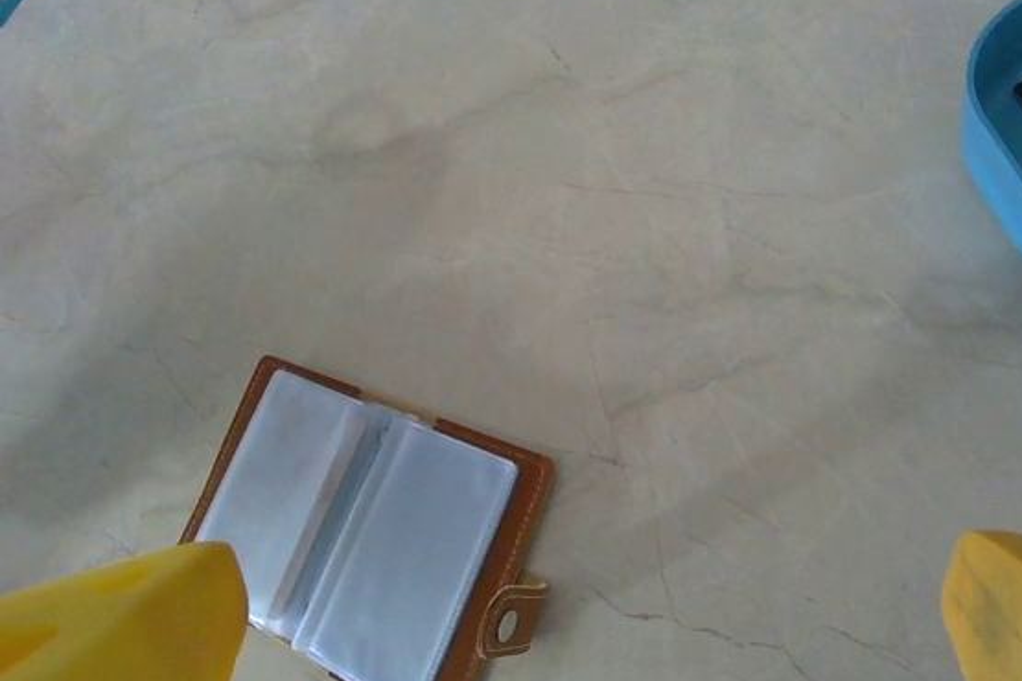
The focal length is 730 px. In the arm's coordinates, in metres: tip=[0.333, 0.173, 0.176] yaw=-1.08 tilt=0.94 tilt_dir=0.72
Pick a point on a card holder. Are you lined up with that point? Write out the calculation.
Card holder: pixel (378, 523)
Going straight down, the gripper lands at: (739, 620)
Gap right in the picture ≈ -0.135 m
Gap up in the picture ≈ 0.037 m
Picture right, in the arm's axes = (cos(yaw), sin(yaw)) = (cos(-1.08), sin(-1.08)) = (0.471, -0.882)
Picture up, in the arm's axes = (-sin(yaw), cos(yaw)) = (0.882, 0.471)
Move = gap right · picture right + gap up · picture up = -0.135 · (0.471, -0.882) + 0.037 · (0.882, 0.471) = (-0.031, 0.136) m
Goal = tip + move = (0.333, 0.173) + (-0.031, 0.136) = (0.302, 0.309) m
Length of the move = √((-0.031)² + 0.136²) = 0.139 m
Lined up (within 0.02 m)? 0.139 ≥ 0.02, so no
